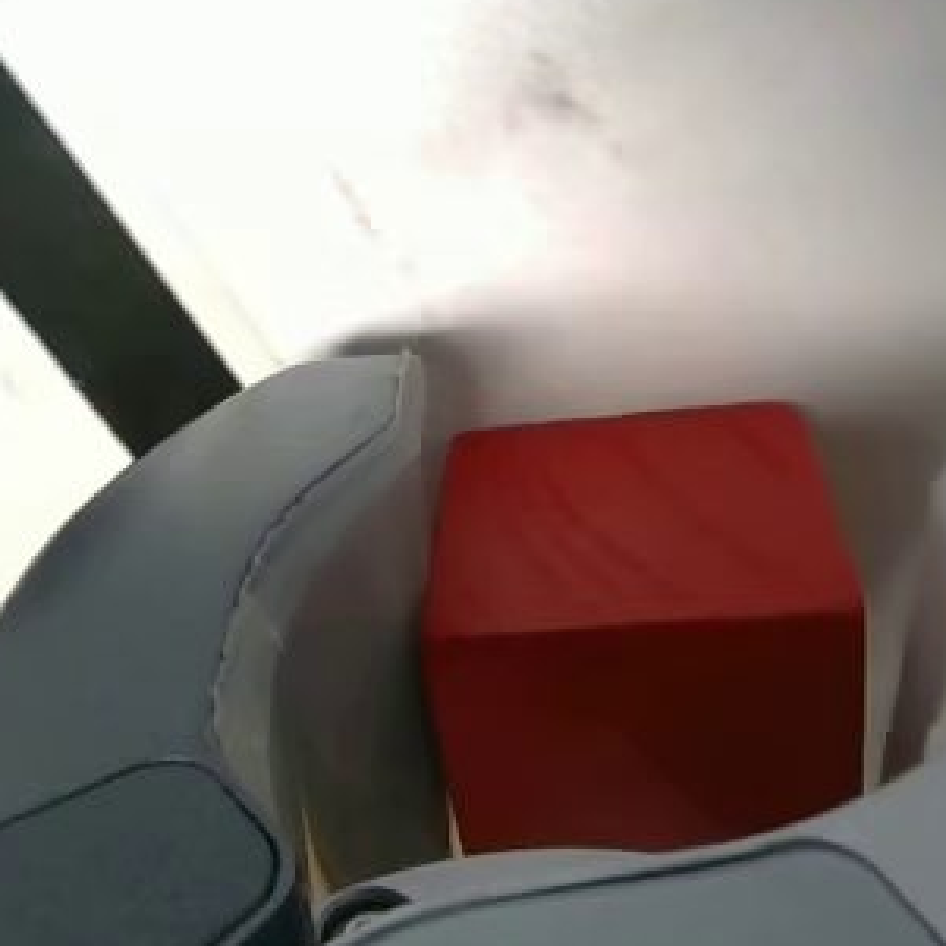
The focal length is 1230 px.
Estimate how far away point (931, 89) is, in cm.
12.1
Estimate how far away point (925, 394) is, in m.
0.14
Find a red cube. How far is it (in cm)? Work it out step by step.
Pixel: (642, 623)
Edge pixels: (426, 651), (862, 612)
Apparent size = √((862 − 426)² + (651 − 612)²) = 438 px
Physical size ≈ 3.9 cm
Depth = focal length × physical size / apparent size = 1230 × 3.9 / 438 = 11.0 cm
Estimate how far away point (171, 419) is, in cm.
15.0
